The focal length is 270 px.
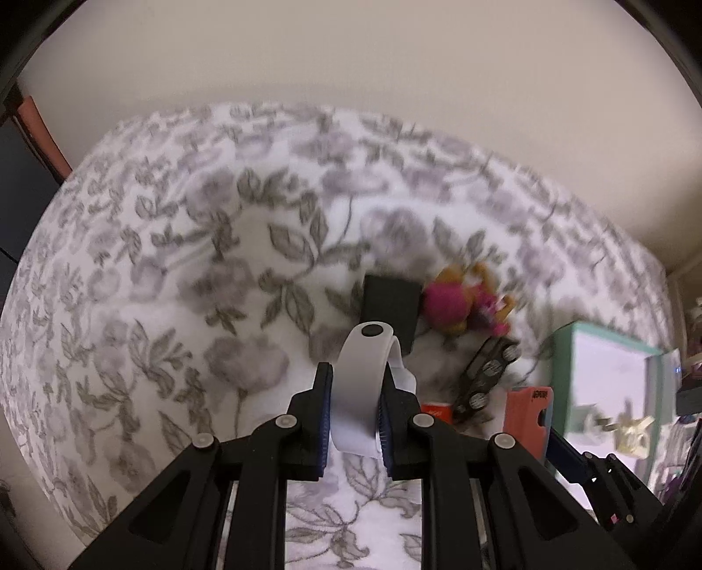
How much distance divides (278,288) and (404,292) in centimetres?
9.9

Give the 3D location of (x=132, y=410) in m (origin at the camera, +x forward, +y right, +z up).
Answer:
(0.168, -0.195, -0.097)

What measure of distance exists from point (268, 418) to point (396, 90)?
39.6 centimetres

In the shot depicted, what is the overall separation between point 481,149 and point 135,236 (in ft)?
1.473

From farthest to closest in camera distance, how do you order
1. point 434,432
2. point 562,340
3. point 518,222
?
point 518,222 > point 562,340 > point 434,432

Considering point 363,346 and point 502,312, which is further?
point 502,312

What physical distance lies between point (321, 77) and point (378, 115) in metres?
0.102

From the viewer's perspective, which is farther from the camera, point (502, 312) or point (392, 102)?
point (392, 102)

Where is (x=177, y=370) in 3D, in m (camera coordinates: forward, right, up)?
(0.185, -0.143, -0.057)

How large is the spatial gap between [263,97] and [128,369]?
0.424 meters

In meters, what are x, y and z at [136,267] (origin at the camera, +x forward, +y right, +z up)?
(0.217, -0.225, 0.036)

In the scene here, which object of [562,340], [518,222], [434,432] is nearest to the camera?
[434,432]

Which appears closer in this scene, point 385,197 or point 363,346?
point 363,346

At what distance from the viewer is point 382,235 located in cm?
23.3

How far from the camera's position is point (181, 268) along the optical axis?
0.218m

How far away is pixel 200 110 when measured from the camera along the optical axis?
32.9 cm

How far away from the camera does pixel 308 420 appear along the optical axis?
78 millimetres

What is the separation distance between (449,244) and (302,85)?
1.039 feet

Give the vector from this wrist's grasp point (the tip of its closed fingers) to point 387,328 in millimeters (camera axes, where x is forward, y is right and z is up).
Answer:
(-13, 17, 23)

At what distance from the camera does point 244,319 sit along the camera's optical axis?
0.667 ft

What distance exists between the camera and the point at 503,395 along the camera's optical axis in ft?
0.609

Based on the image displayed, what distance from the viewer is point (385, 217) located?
0.240 metres

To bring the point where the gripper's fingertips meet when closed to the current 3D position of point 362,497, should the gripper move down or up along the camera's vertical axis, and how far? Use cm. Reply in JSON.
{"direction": "down", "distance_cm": 10.8}

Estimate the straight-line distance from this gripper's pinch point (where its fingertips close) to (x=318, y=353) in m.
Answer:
0.070

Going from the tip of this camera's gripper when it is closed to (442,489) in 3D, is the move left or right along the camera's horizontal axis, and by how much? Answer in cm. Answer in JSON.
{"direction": "right", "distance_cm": 2.1}

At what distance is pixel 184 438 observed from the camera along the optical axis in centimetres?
16.6

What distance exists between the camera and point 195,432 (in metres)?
0.169
